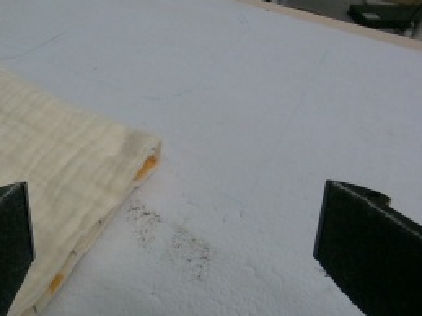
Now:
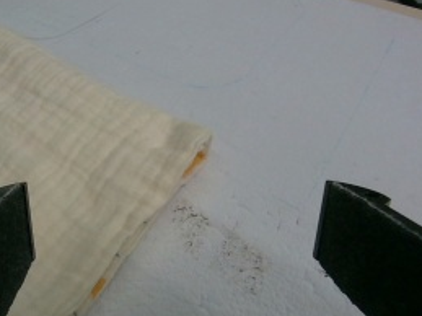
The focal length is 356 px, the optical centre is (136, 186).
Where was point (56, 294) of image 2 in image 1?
hidden
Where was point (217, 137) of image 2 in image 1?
[168, 143]
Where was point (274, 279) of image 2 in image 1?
[219, 266]
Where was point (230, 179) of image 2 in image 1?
[180, 180]
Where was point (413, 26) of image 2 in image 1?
[343, 39]
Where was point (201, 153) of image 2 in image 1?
[152, 158]
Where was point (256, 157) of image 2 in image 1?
[204, 159]
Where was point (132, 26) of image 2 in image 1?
[90, 45]
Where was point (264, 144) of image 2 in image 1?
[211, 147]
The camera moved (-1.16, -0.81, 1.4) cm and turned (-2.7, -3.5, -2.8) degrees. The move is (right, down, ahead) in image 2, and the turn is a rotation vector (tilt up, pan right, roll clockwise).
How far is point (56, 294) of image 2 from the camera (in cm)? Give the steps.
Match in image 1: hidden, so can't triangulate
Depth ≈ 14.5 cm
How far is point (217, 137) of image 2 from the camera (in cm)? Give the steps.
Match in image 1: (168, 143)
Lens distortion: small
Without the rotation = (168, 143) rotated by (2.7, 3.5, 2.8) degrees = (193, 128)
Disparity in x = 193 - 217 = -24 px
Pixels from centre = 193 - 136 = 57 px
Depth = (focal length * move right - pixels from centre * move ahead) / disparity = (356 * (-1.16) - 57 * 1.4) / (-24) = (-412.96 - 79.8) / (-24) = -492.76 / (-24) = 20.5 cm
